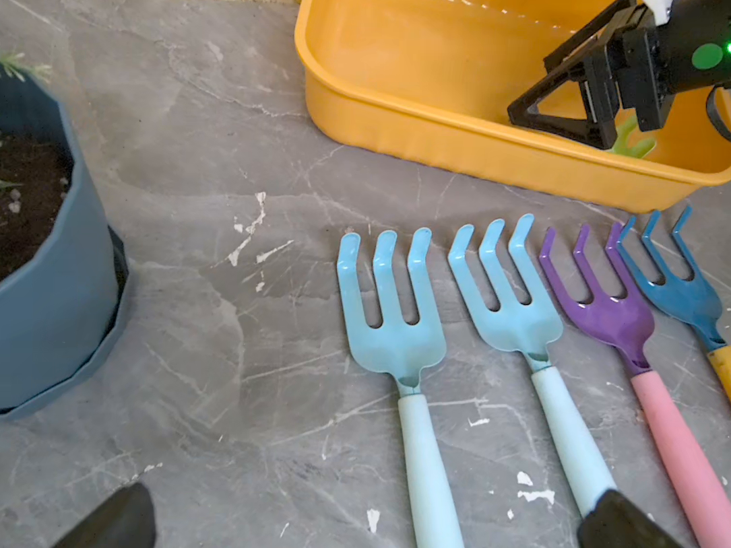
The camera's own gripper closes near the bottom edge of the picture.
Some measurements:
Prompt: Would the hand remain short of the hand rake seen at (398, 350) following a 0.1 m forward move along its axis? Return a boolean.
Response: True

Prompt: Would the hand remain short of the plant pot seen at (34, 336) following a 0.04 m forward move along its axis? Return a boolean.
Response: True

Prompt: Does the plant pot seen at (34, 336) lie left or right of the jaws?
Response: left

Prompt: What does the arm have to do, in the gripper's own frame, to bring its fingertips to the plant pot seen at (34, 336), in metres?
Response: 0.133 to the left, 0.022 down and 0.089 forward

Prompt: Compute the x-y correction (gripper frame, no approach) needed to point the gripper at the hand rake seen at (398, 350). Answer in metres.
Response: 0.025 to the right and 0.093 down

